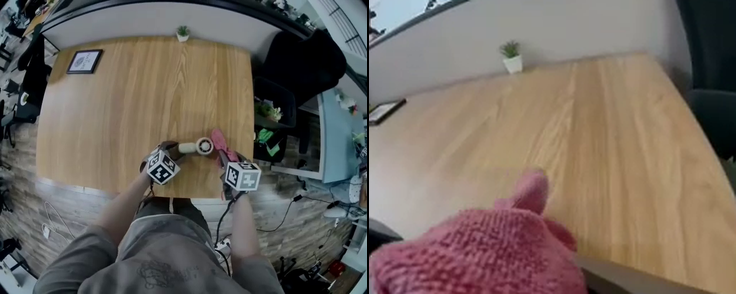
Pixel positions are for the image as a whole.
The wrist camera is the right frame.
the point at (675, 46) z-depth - 54 cm
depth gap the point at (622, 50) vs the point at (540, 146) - 24 cm
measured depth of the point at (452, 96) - 60 cm
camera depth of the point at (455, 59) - 64 cm
